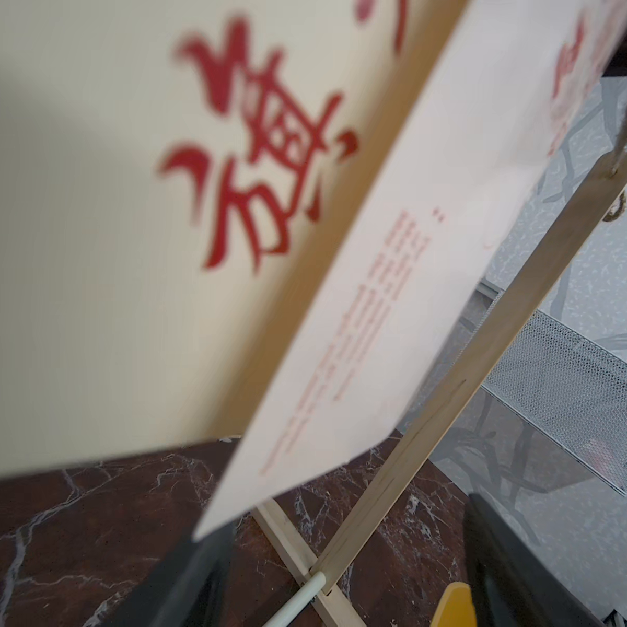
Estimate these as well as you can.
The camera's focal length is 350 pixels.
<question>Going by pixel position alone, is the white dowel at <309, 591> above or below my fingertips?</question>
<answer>below</answer>
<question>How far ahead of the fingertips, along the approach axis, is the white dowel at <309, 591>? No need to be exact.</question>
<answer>13 cm</answer>
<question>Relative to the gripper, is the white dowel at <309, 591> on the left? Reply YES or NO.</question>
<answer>YES</answer>
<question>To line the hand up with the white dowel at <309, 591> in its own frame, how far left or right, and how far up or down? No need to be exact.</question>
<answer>left: 4 cm and down: 29 cm</answer>
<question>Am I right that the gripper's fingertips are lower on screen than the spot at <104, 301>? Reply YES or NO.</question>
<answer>YES</answer>
